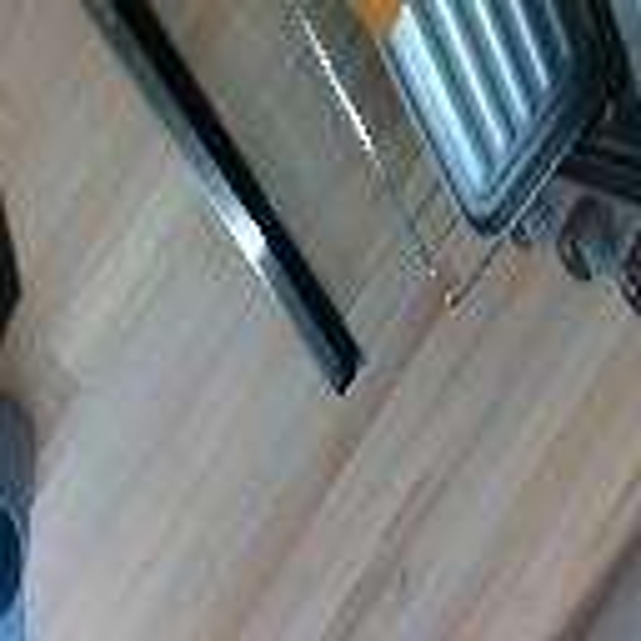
Give me the depth of the surface at (62, 52). (Unit: cm) A rough figure will do. Just the number.
40
How far is the surface at (323, 368) from where the picture was taken? (Unit: cm) A rough figure will do. Just the number.
48
Can you see whether the surface at (423, 37) or the surface at (438, 608) is farther from the camera?
surface at (438, 608)
